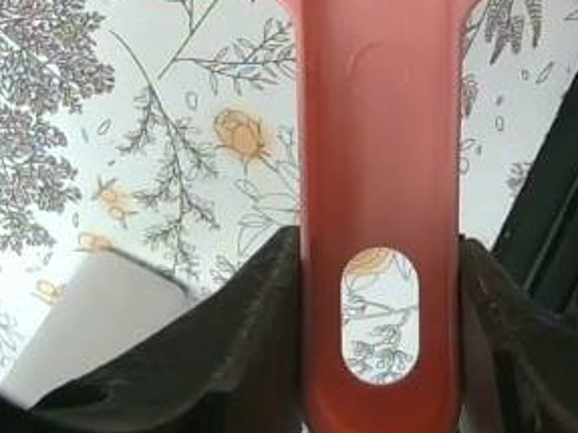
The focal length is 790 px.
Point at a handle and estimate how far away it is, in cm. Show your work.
Pixel: (375, 31)
Endpoints: (303, 224), (456, 224)
Span in the image = 456 − 303 = 153 px
Physical span ≈ 2.5 cm
Depth = focal length × physical span ÷ span in the image = 790 × 2.5 ÷ 153 = 12.9 cm
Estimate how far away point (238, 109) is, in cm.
27.6
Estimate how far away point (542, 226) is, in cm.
29.3
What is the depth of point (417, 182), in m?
0.13
